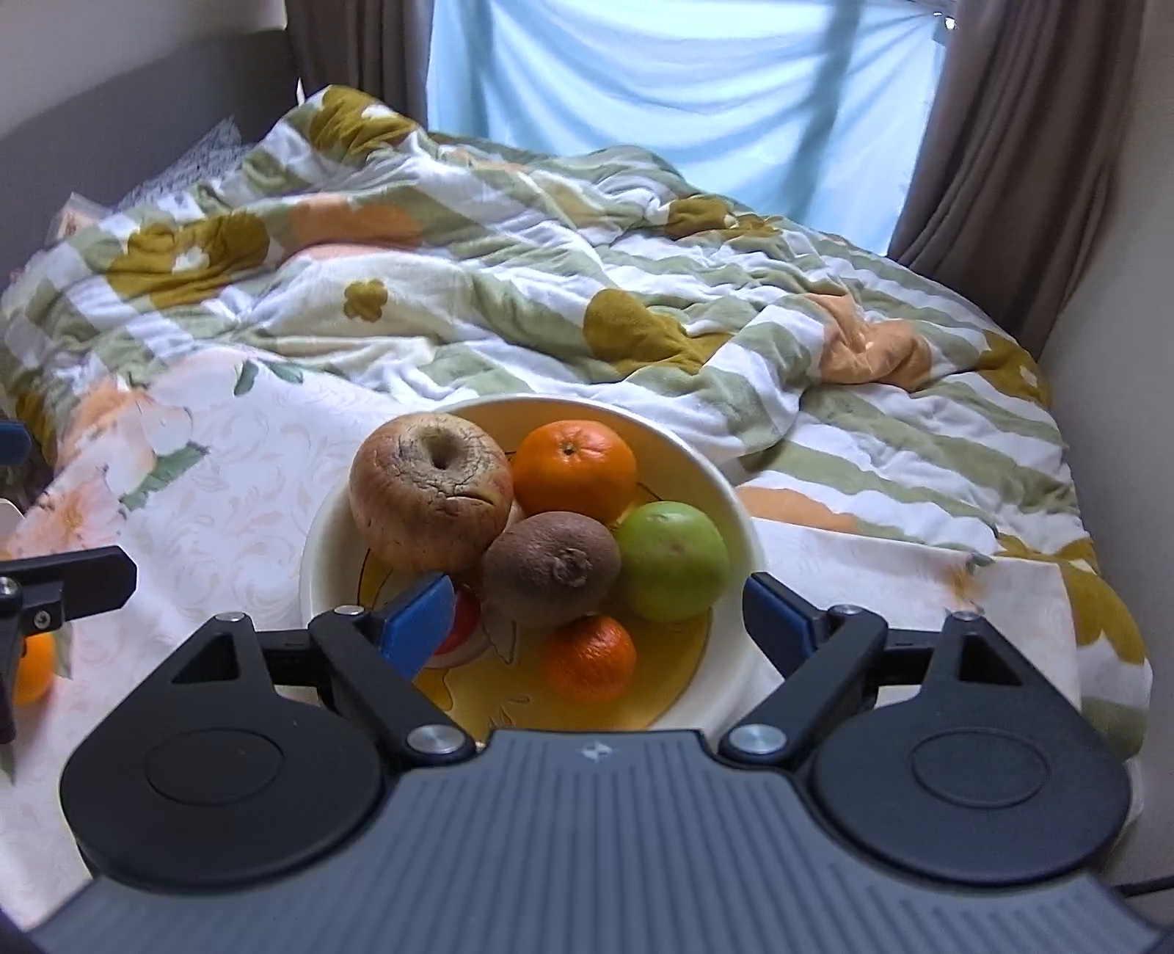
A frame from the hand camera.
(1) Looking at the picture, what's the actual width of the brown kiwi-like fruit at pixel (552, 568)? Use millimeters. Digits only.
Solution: 50
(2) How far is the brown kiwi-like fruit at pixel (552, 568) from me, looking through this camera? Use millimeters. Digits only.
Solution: 185
